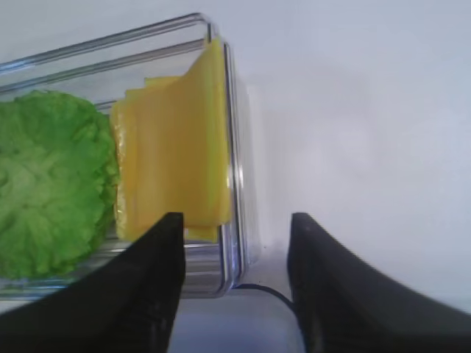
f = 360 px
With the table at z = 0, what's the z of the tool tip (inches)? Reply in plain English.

The drop is 4.1 inches.

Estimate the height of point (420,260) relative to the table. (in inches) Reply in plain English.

Its height is 0.0 inches.

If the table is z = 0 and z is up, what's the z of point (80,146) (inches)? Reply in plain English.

Its height is 1.4 inches.

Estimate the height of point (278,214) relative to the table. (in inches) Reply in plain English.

Its height is 0.0 inches.

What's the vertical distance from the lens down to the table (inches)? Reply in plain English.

It's 8.8 inches up.

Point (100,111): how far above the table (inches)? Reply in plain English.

It's 1.1 inches up.

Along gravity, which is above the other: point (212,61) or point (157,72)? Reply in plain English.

It's point (212,61).

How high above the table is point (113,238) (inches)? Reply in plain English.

It's 0.9 inches up.

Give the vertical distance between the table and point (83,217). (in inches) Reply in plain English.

It's 1.5 inches up.

